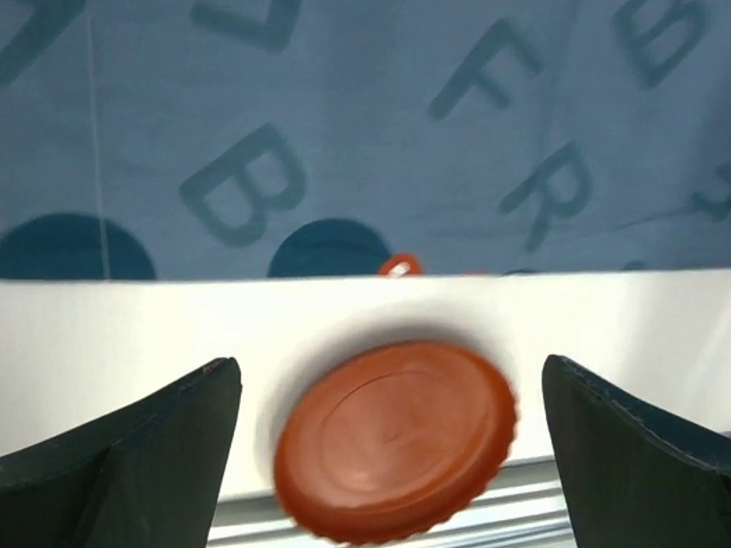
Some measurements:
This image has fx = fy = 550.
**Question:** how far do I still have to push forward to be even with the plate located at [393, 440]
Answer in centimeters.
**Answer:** Roughly 8.8 cm ahead of the tips.

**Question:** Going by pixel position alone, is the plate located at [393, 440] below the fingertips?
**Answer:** Yes.

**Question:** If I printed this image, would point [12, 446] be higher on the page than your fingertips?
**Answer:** No.

